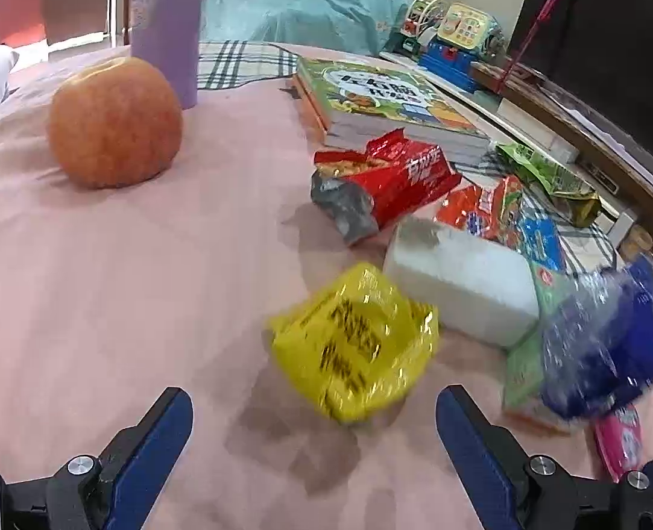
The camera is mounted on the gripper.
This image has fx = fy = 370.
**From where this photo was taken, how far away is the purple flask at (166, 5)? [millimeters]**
221 mm

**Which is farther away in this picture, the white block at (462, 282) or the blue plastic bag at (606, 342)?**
The white block

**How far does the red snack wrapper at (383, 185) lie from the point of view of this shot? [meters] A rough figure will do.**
0.17 m

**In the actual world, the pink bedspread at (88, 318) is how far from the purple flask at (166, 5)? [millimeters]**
246 mm

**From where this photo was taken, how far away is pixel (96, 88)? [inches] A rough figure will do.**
7 in

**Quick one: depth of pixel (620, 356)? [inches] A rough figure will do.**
4 in

